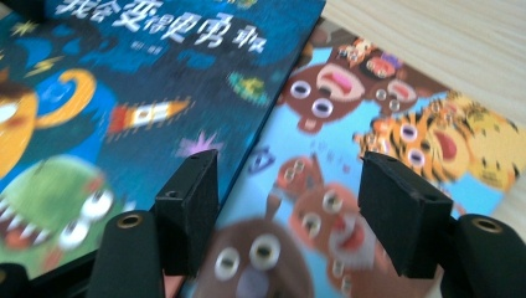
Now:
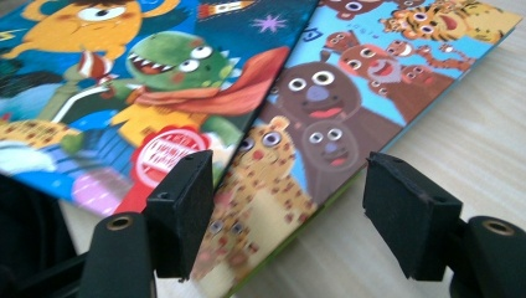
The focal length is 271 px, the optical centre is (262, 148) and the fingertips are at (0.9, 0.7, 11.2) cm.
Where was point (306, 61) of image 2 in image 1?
[246, 217]
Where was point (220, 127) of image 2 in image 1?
out of view
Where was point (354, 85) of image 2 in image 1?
[306, 269]
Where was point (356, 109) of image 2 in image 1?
out of view
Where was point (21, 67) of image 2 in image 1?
out of view
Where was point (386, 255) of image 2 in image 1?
out of view
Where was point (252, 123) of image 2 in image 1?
out of view
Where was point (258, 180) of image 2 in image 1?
out of view
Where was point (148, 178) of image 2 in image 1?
out of view
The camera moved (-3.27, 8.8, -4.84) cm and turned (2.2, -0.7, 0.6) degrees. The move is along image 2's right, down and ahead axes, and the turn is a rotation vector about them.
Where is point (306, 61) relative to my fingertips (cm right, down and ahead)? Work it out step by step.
In image 1: (246, 217)
Lens distortion: small
Corrected for the turn = (246, 217) rotated by (-2.2, 0.7, -0.6) degrees = (250, 228)
Shift in y = 228 − 61 = 167 px
Pixels from centre = 228 − 148 = 80 px
Depth = (focal length × move down − pixels from centre × move ahead) / shift = (271 × 8.8 − 80 × (-4.84)) / 167 = (2384.8 − (-387.2)) / 167 = 2772 / 167 = 16.6 cm
Right of the camera = (x − centre x) × depth / focal length = (306 − 262) × 16.6 / 271 = 2.7 cm
Down from the camera = (y − centre y) × depth / focal length = (61 − 148) × 16.6 / 271 = -5.3 cm
Offset = (right, down, depth) − fingertips = (2.7, -5.3, 16.6) − (0.9, 0.7, 11.2) = (1.8, -6.0, 5.4) cm
Between the fingers? no
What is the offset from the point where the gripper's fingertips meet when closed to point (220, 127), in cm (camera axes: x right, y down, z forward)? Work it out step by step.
In image 1: out of view, so can't triangulate
Estimated depth ≈ 13.8 cm
Right of the camera = (x − centre x) × depth / focal length = (220 − 262) × 13.8 / 271 = -2.1 cm
Down from the camera = (y − centre y) × depth / focal length = (127 − 148) × 13.8 / 271 = -1.1 cm
Offset = (right, down, depth) − fingertips = (-2.1, -1.1, 13.8) − (0.9, 0.7, 11.2) = (-3.0, -1.8, 2.6) cm
Between the fingers? no
